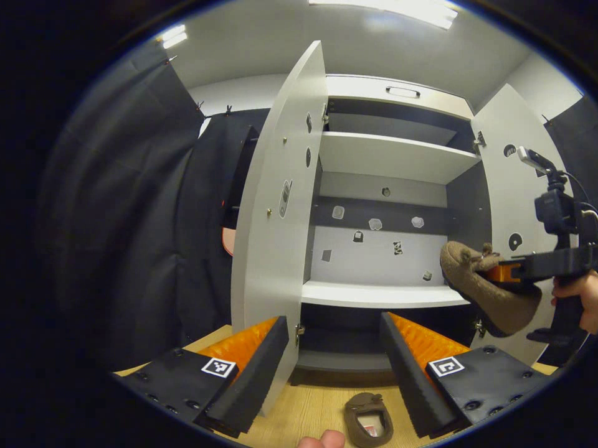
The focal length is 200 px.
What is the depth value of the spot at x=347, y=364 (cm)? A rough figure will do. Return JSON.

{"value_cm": 45}

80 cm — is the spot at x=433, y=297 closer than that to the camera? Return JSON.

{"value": true}

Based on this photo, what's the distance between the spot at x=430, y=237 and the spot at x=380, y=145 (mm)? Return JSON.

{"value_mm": 486}

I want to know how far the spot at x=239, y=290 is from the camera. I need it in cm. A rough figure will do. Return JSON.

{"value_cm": 18}

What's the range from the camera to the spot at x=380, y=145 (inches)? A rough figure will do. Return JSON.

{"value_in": 22}

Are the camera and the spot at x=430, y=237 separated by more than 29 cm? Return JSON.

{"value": true}

